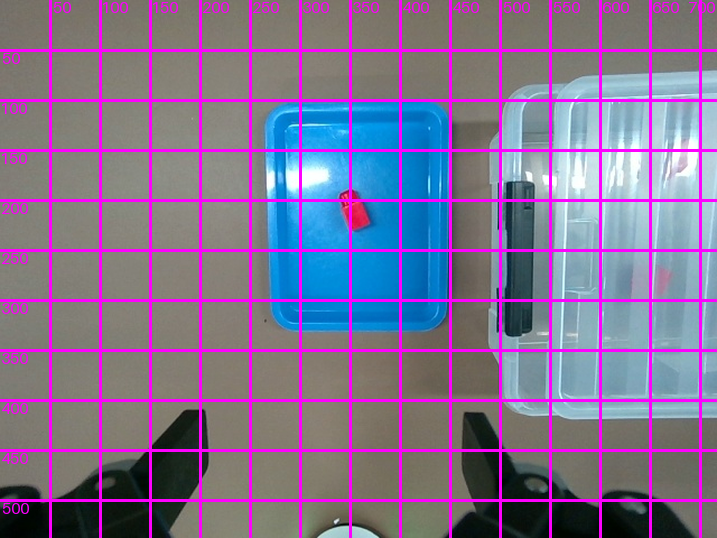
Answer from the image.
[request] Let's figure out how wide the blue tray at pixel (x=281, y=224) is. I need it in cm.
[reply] ~26.5 cm
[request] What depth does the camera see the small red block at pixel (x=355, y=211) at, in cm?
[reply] ~62.9 cm
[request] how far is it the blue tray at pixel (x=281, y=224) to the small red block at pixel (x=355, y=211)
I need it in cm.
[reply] ~11.5 cm
